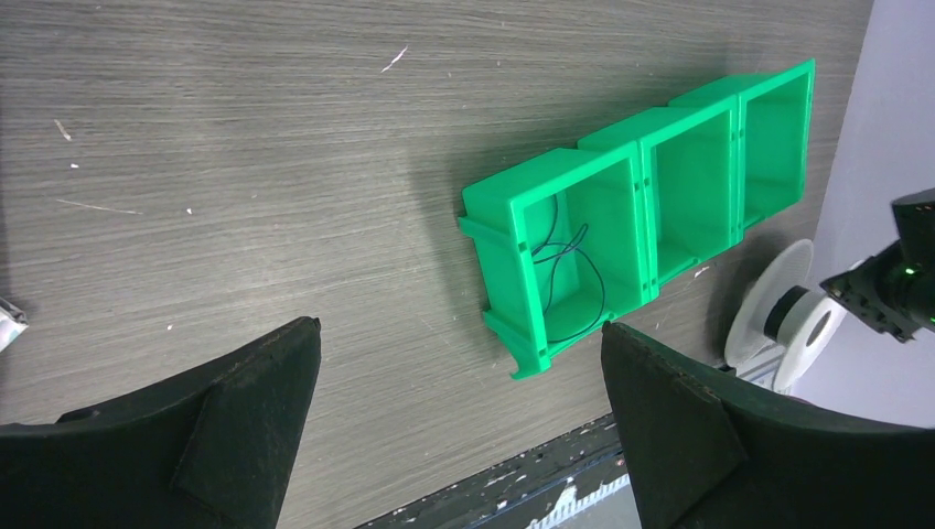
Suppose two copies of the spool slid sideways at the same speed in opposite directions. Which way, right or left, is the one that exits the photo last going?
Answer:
Left.
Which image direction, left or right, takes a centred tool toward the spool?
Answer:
Right.
